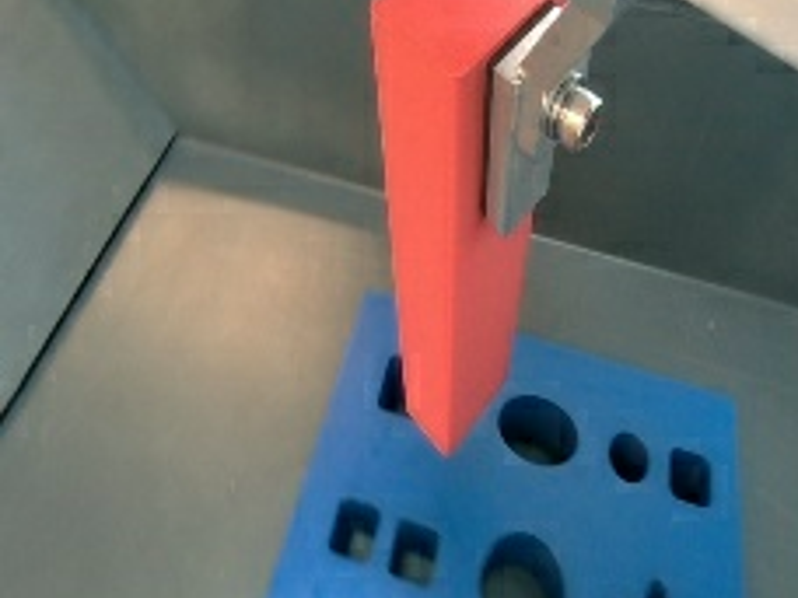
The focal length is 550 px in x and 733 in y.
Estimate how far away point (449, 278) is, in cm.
14.9
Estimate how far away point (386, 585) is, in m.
0.272
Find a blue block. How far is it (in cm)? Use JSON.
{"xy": [579, 554], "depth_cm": 27.9}
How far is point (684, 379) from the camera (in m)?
0.379
